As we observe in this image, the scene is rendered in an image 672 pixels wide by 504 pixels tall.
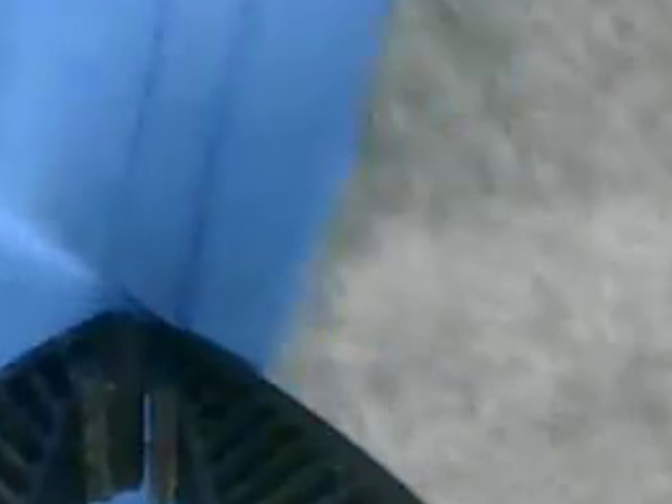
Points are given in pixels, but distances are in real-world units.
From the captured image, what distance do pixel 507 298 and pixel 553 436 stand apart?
23 mm

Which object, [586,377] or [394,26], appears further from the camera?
[586,377]

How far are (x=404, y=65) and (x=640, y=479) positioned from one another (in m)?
0.07

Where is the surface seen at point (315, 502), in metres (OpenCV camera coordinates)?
(-0.002, 0.021, 0.102)

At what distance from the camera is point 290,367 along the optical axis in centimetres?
15.6

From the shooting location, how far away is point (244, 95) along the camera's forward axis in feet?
0.41

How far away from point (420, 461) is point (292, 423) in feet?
0.18

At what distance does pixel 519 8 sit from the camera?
0.14m

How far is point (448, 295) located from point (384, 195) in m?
0.02

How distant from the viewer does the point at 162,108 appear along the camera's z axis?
126 millimetres

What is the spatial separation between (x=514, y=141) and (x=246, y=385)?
0.05m

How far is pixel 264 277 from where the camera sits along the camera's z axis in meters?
0.14

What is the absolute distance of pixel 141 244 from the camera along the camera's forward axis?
0.437 feet

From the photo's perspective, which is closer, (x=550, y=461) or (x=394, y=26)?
(x=394, y=26)

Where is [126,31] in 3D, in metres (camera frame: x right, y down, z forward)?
(-0.023, -0.024, 0.121)

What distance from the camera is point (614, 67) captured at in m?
0.14

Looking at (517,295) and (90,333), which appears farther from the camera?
(517,295)

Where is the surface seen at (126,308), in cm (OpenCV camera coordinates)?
(-2.5, 0.7, 13.7)

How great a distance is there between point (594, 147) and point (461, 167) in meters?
0.02

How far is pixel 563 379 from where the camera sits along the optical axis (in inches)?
6.33

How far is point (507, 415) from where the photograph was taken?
16.3 centimetres
